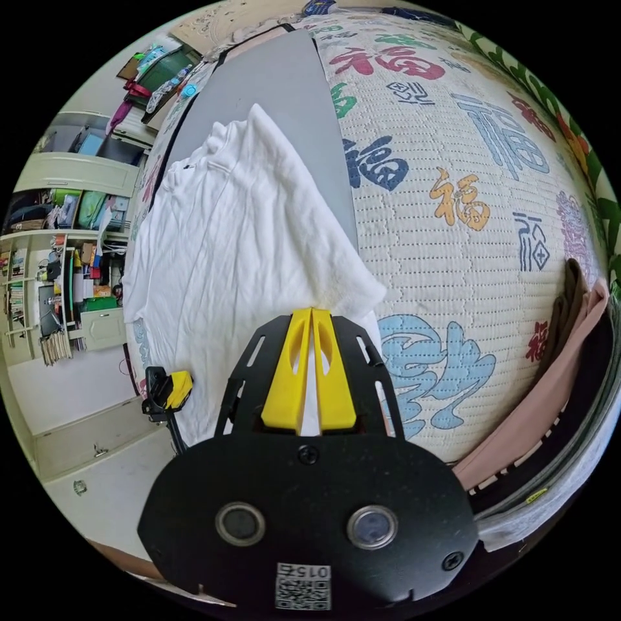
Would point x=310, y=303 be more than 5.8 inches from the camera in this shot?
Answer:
Yes.
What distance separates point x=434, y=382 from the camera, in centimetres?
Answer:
18.4 centimetres.
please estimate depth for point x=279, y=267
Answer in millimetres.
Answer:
211 millimetres.
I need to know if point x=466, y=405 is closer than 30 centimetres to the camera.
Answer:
Yes.
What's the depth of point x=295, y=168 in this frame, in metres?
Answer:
0.171 metres.
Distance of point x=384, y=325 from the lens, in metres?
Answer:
0.201 metres.
